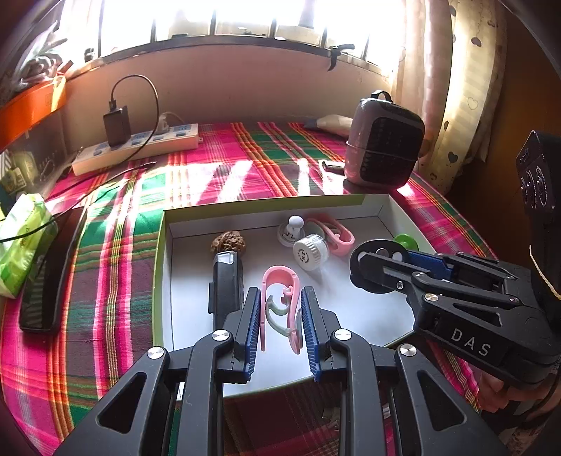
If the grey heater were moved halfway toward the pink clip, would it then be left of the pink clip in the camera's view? No
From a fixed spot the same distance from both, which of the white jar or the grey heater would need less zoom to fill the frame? The grey heater
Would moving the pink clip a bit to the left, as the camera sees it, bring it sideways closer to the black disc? No
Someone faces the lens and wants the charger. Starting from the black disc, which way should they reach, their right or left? Right
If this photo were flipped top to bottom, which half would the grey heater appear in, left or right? Right
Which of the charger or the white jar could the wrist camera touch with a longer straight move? The charger
